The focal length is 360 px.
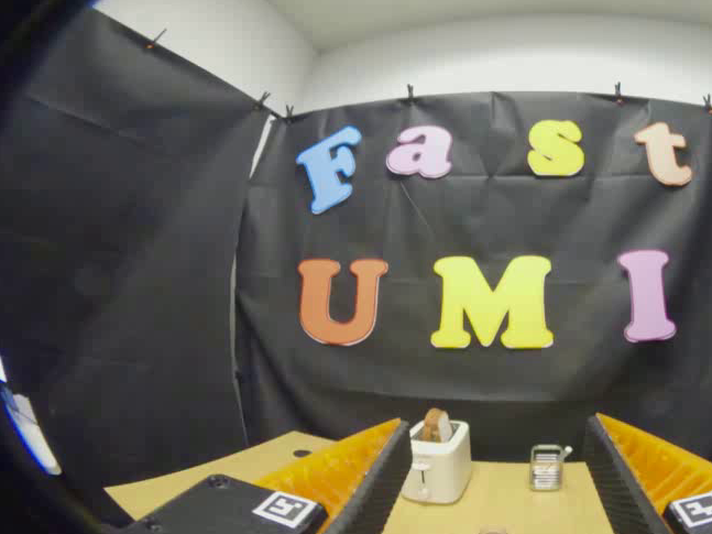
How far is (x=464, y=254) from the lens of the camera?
1044mm

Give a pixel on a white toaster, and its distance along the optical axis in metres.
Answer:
[436,461], 0.578 metres

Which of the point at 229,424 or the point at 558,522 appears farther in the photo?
the point at 229,424

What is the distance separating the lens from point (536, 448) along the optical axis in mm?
642

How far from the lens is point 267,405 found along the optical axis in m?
1.23

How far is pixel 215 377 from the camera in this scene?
4.050 ft

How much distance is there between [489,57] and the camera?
5.098ft

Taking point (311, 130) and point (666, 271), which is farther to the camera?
point (311, 130)

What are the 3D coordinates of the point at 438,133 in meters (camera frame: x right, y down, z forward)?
(0.269, -0.571, 1.244)

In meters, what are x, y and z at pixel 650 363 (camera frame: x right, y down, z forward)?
(0.753, 0.304, 0.684)

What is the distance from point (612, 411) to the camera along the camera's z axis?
0.70 meters

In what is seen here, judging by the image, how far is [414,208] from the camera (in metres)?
1.18

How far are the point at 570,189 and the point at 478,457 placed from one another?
0.97 metres

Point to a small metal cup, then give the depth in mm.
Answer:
(546, 467), 569 mm

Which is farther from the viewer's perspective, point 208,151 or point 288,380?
point 208,151

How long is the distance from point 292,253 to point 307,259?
0.09m

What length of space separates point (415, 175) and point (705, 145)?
1.06m

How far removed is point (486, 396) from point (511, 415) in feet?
0.29

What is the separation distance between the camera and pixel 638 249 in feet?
2.58
